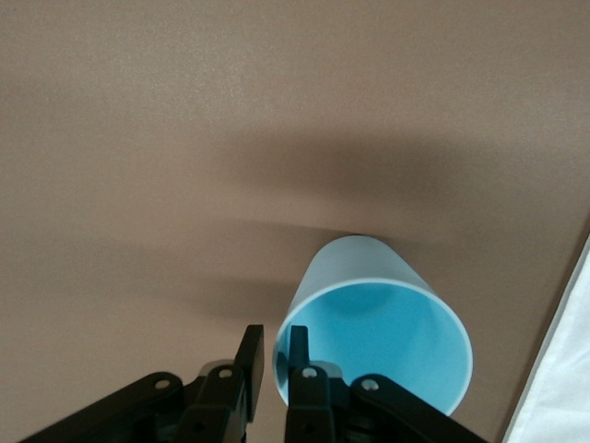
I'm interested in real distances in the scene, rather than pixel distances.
**Question:** For the log: distance between the point at (406,32) and the point at (430,231)? Answer in a sentence.
**Answer:** The distance is about 10.8 centimeters.

**Question:** How far would I have to move to get from the point at (150,54) to the point at (126,365) in a straight line? Tell me briefly.
**Answer:** Close to 19.3 centimeters.

**Question:** What is the depth value of the point at (469,422)? Tell me briefly.
**Answer:** 24.6 centimeters, roughly.

**Question:** Depth difference? the point at (126,365) vs. the point at (406,32). Tell me briefly.
**Answer:** Estimated 5.6 centimeters.

**Question:** Depth of the point at (430,231) from the viewer? Tell me briefly.
**Answer:** 20.9 centimeters or so.

**Question:** What's the distance from my viewpoint to the point at (51,184)? Tell me briefly.
**Answer:** Roughly 20.4 centimeters.

**Question:** Estimate how far the point at (122,114) lies from the point at (51,184) in the physical scene. Answer in a sentence.
**Answer:** It comes to 6.0 centimeters.

